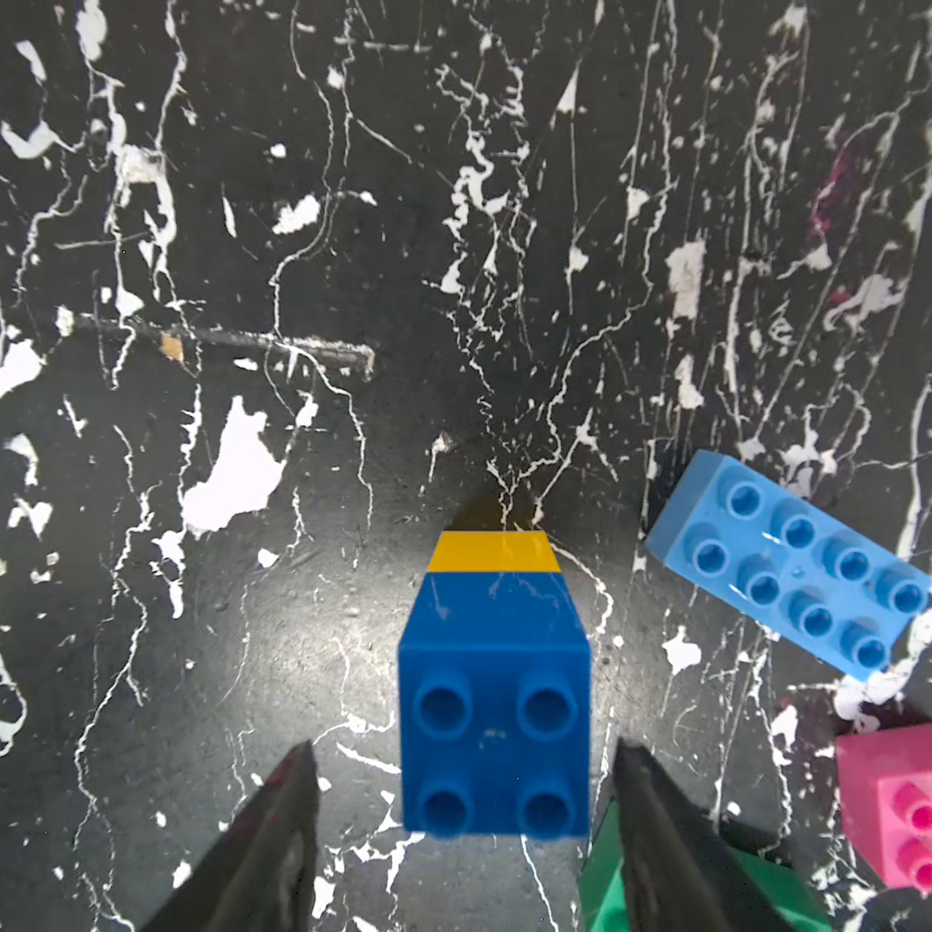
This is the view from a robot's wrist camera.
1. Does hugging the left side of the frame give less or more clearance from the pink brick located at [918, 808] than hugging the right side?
More
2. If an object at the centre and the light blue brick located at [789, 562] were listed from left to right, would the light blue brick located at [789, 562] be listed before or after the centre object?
After
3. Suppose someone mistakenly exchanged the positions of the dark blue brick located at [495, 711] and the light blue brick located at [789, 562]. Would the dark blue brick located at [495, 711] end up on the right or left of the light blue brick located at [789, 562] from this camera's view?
Right
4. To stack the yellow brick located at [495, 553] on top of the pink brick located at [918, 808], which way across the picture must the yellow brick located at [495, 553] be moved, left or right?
Right
